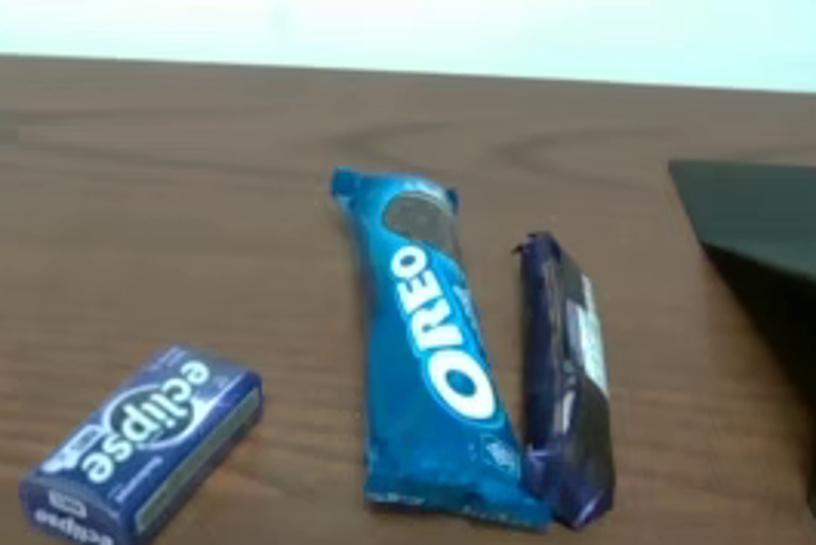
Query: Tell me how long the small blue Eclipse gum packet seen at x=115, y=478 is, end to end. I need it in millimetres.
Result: About 79 mm, I think.
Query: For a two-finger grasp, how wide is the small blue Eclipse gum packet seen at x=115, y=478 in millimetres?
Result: I'd put it at 40 mm.
